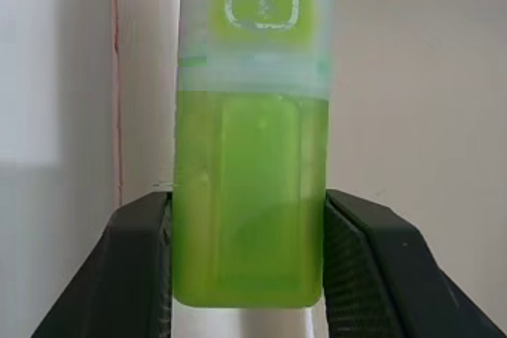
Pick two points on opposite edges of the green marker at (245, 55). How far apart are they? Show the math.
Actual span ≈ 2.5 cm
Edge pixels: (179, 53), (330, 58)
Span in the image = √((330 − 179)² + (58 − 53)²) = 151 px
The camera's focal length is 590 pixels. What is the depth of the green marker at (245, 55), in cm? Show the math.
Depth = focal length × actual span ÷ span in the image = 590 × 2.5 ÷ 151 = 9.8 cm
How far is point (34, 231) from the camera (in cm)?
12.7
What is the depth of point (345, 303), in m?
0.084
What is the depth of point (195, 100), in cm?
9.5
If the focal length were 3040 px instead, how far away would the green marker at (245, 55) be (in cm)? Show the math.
Depth = focal length × actual span ÷ span in the image = 3040 × 2.5 ÷ 151 = 50.3 cm
